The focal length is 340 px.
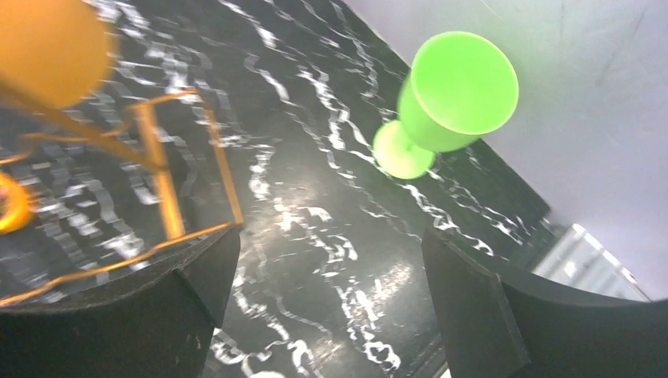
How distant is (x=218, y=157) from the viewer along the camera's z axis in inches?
15.60

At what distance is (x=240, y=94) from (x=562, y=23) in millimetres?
328

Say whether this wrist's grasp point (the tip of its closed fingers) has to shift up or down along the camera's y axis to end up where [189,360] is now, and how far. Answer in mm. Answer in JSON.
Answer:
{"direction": "down", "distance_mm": 32}

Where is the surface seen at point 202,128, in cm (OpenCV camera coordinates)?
(-15.6, -7.5, 40.0)

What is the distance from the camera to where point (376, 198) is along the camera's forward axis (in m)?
0.41

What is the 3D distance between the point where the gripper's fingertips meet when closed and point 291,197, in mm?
251

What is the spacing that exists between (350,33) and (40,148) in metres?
0.39

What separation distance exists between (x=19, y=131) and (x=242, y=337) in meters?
0.34

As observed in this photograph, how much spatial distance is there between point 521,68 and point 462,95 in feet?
0.24

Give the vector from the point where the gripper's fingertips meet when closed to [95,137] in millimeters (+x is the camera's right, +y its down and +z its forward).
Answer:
(-156, -55, 83)

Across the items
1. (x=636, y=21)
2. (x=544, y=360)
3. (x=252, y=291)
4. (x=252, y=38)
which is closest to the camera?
(x=544, y=360)

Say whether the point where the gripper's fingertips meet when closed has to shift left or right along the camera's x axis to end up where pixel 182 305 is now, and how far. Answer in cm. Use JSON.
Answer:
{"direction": "left", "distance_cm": 3.5}

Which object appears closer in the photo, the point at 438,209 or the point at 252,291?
the point at 252,291

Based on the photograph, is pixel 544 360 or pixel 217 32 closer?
pixel 544 360

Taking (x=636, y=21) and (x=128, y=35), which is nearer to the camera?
(x=636, y=21)

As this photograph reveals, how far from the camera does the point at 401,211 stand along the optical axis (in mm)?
405

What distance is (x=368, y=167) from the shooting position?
0.41 meters

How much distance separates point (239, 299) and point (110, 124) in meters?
0.25

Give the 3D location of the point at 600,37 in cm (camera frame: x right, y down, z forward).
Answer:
(19.6, -11.4, 24.9)

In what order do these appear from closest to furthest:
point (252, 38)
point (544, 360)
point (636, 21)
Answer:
point (544, 360) → point (636, 21) → point (252, 38)

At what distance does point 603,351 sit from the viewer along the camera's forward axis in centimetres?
5.3

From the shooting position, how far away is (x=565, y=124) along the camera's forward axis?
1.062 ft

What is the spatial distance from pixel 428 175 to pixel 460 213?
60 mm

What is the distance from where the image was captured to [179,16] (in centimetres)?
42.3

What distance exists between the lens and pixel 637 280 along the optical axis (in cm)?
40.6

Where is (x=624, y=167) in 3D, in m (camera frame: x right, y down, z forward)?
(0.266, -0.023, 0.310)

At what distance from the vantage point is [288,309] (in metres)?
0.37
